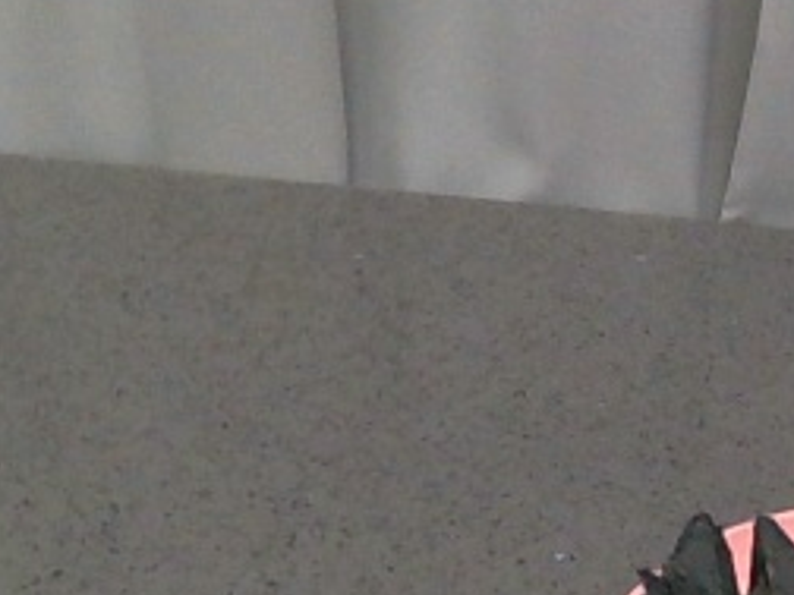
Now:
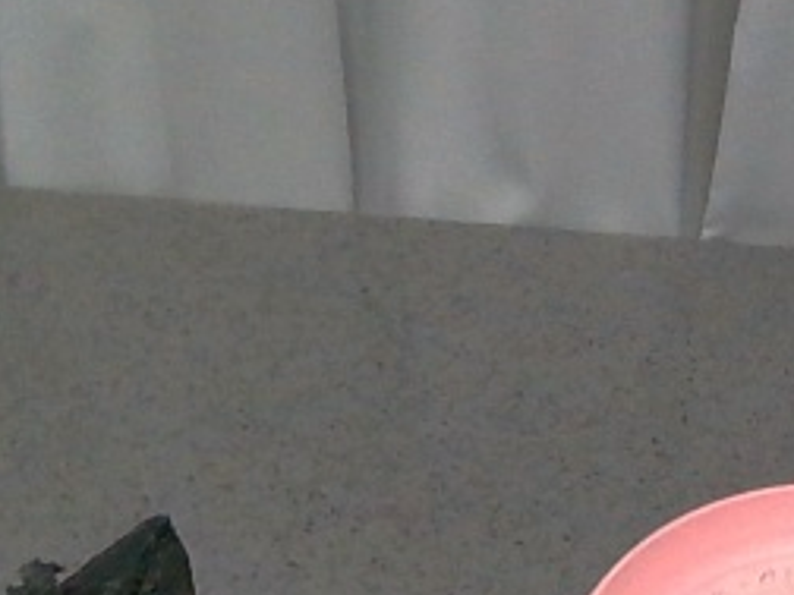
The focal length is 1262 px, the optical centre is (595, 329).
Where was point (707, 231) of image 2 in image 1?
[727, 212]
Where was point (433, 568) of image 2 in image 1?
[425, 590]
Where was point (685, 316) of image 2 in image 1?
[702, 307]
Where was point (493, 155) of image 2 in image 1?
[498, 128]
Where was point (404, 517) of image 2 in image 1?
[395, 531]
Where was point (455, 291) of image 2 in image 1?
[455, 275]
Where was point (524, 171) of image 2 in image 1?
[532, 145]
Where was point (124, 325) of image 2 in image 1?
[98, 309]
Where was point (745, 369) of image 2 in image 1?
[767, 368]
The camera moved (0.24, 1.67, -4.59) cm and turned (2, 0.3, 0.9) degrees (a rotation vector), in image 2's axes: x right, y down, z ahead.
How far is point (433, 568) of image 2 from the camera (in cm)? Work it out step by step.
In image 1: (425, 590)
Lens distortion: small
With the camera's turn undone = (425, 590) rotated by (-2, -0.3, -0.9) degrees = (421, 639)
Parallax in y = 639 - 568 = 71 px
Pixels from centre = 639 - 329 = 310 px
Depth = (focal length × move down - pixels from centre × move ahead) / parallax = (1262 × 1.67 - 310 × (-4.59)) / 71 = (2107.54 - (-1422.9)) / 71 = 3530.44 / 71 = 49.7 cm
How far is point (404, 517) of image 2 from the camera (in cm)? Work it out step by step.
In image 1: (395, 531)
Lens distortion: small
With the camera's turn undone = (395, 531) rotated by (-2, -0.3, -0.9) degrees = (391, 580)
Parallax in y = 580 - 517 = 63 px
Pixels from centre = 580 - 329 = 251 px
Depth = (focal length × move down - pixels from centre × move ahead) / parallax = (1262 × 1.67 - 251 × (-4.59)) / 63 = (2107.54 - (-1152.09)) / 63 = 3259.63 / 63 = 51.7 cm
